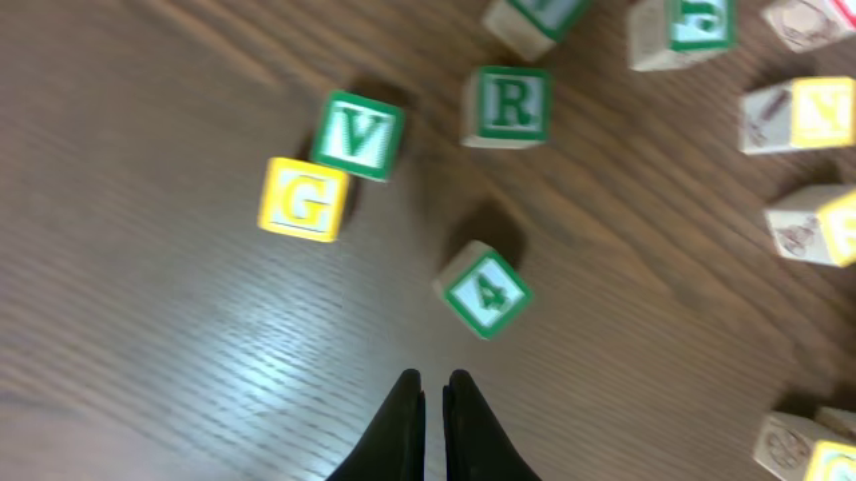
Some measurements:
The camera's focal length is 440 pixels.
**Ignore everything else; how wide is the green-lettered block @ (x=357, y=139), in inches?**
1.2 inches

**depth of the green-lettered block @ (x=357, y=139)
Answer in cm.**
17.5 centimeters

